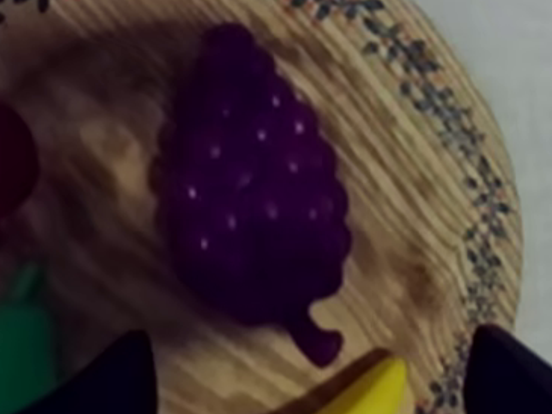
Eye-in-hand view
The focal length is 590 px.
Say how much deeper the spot at pixel 374,12 sits than the spot at pixel 3,117. No need to be exact.
The front-to-back separation from the spot at pixel 3,117 back to the spot at pixel 374,12 is 0.05 m.
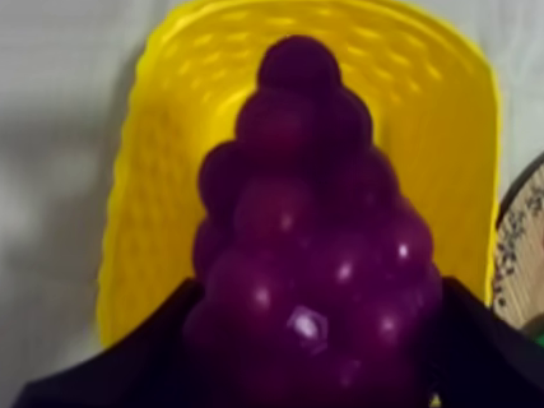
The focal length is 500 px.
Say how much deeper the spot at pixel 382,134 sits than the spot at pixel 275,28. No need to be exact.
The front-to-back separation from the spot at pixel 275,28 back to the spot at pixel 382,134 is 0.06 m.
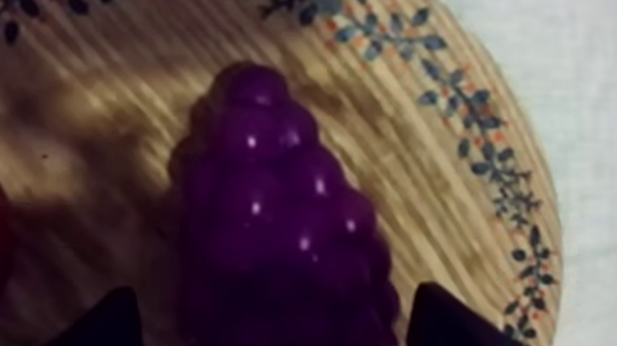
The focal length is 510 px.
Say how much deeper the spot at pixel 529,274 sits than the spot at pixel 189,264. No need to be exact.
The front-to-back separation from the spot at pixel 189,264 back to the spot at pixel 529,274 is 0.06 m.
